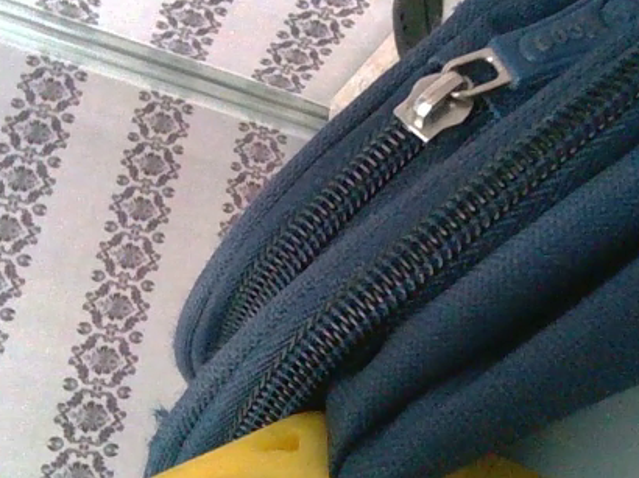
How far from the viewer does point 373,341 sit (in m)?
0.08

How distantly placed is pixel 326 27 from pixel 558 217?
662mm

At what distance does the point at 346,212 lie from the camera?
0.10 metres

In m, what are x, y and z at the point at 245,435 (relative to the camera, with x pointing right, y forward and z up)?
(-0.010, 0.083, -0.026)

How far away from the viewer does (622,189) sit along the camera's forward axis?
0.07m

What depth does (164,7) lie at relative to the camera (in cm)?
69.1

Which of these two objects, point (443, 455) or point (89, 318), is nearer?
point (443, 455)

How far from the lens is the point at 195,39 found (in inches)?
29.07

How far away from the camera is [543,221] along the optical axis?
72 millimetres

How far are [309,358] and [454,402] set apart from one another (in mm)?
20

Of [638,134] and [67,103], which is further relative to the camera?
[67,103]

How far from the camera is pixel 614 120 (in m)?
0.07

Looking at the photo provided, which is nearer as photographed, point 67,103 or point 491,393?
point 491,393

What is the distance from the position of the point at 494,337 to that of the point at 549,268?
0.01m

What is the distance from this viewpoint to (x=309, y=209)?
0.10 metres

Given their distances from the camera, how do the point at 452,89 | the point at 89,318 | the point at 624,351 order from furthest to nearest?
the point at 89,318 > the point at 452,89 > the point at 624,351

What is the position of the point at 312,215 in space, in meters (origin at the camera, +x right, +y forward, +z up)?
(-0.001, 0.098, 0.004)

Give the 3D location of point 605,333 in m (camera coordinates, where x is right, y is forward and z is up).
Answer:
(0.031, 0.066, -0.010)

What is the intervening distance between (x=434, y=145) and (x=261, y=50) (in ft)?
2.27

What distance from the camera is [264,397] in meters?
0.08

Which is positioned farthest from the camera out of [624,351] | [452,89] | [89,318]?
[89,318]

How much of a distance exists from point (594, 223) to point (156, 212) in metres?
0.71
